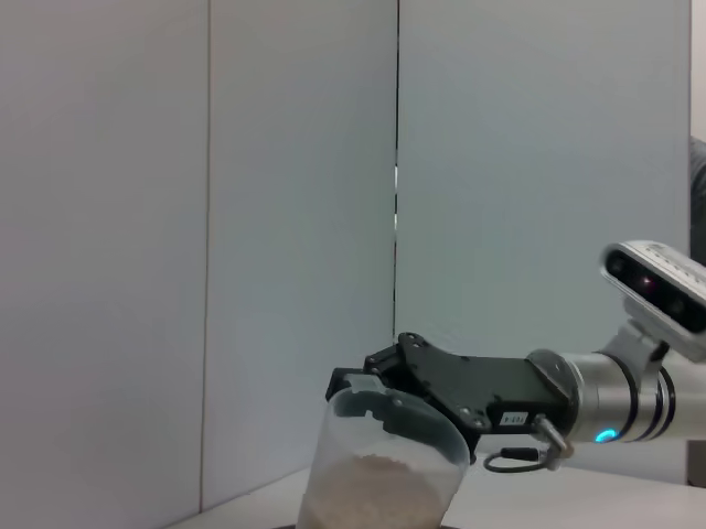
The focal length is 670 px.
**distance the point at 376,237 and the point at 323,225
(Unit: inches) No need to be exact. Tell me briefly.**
Estimated: 6 in.

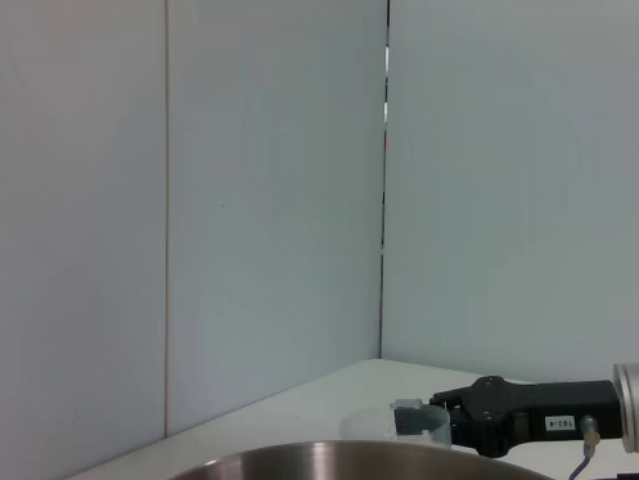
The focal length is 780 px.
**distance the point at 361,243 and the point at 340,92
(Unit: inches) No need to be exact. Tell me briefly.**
Estimated: 8 in.

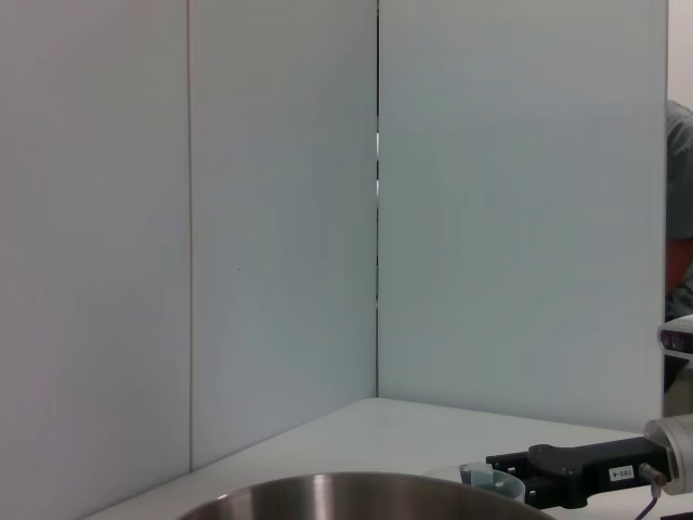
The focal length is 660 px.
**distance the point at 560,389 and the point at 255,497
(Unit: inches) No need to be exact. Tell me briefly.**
Estimated: 24 in.

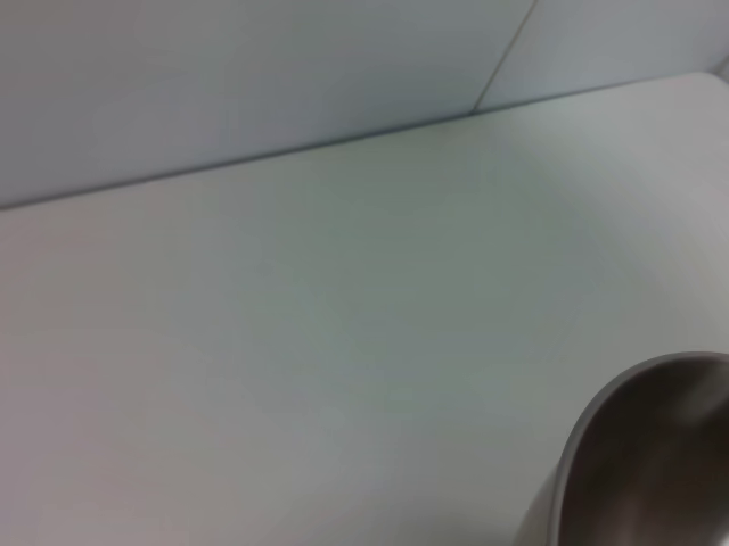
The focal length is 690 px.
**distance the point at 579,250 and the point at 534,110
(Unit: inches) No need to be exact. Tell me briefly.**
Estimated: 6 in.

